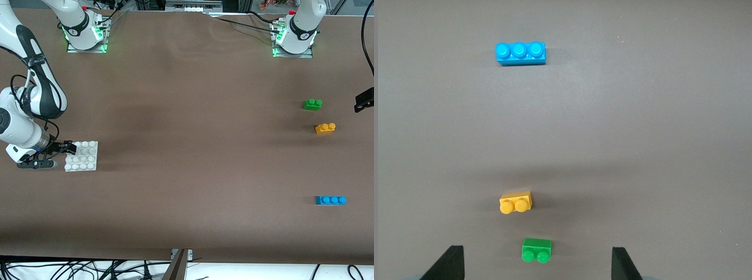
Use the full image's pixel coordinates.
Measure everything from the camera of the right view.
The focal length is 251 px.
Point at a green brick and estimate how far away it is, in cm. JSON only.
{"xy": [537, 250], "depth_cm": 53.8}
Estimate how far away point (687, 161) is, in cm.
54.9
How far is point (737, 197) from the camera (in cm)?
56.2
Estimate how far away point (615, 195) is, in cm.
56.2
